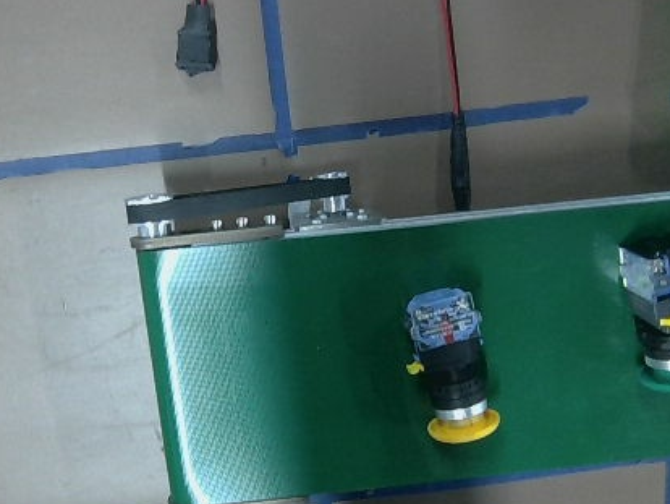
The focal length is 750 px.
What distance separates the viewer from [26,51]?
0.438 meters

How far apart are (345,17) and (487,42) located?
8.6cm

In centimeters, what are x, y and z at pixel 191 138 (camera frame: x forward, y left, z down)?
(45.5, 8.7, -6.8)

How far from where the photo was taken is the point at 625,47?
0.468m

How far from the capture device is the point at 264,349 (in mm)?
406

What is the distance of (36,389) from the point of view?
47.3cm

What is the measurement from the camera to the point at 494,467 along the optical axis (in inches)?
16.89

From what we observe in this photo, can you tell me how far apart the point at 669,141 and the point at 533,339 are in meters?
0.164

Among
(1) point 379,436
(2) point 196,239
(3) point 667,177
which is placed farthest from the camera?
(3) point 667,177

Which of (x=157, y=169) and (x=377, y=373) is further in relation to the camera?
(x=157, y=169)

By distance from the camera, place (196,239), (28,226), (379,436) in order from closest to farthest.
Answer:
(196,239), (379,436), (28,226)

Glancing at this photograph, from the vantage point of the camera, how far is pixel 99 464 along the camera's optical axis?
485mm

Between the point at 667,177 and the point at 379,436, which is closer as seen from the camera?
the point at 379,436

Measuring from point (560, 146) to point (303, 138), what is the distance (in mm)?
159

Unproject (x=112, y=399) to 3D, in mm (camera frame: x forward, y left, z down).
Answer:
(479, 145, 96)

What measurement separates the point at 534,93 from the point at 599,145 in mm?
53

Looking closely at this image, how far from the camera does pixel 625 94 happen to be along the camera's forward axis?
1.554 feet

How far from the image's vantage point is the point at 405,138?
0.466 metres

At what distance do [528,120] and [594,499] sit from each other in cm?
26.2

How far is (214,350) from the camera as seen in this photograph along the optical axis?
0.404 metres

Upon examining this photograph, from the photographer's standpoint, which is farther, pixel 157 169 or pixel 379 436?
pixel 157 169

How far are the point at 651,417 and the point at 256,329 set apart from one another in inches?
9.07

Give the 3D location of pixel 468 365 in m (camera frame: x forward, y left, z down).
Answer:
(0.397, -0.070, 0.060)
